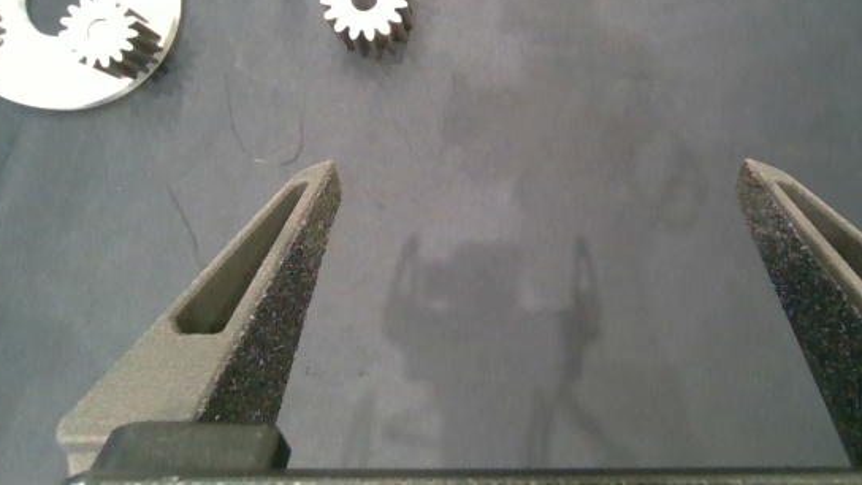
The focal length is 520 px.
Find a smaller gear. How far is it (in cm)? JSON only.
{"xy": [108, 35], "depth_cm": 27.9}
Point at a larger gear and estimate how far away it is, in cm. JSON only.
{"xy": [368, 11], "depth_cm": 29.6}
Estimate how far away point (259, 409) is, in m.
0.083
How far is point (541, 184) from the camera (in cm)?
32.6
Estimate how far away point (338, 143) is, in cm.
32.1
